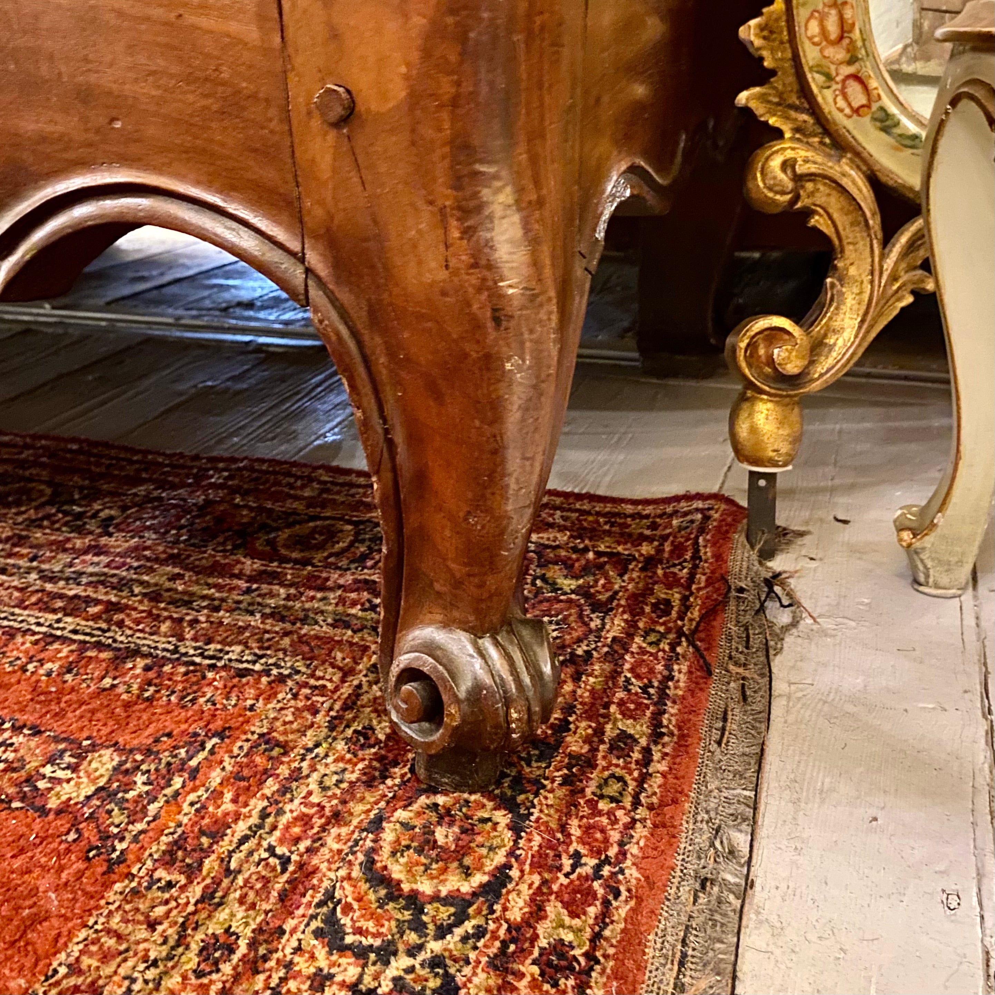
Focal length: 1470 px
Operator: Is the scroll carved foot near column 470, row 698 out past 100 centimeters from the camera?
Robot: Nope
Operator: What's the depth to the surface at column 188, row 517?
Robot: 95.1 centimeters
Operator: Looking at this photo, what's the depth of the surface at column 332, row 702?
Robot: 75.5 centimeters
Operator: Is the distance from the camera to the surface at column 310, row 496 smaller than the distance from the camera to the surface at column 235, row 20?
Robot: Nope
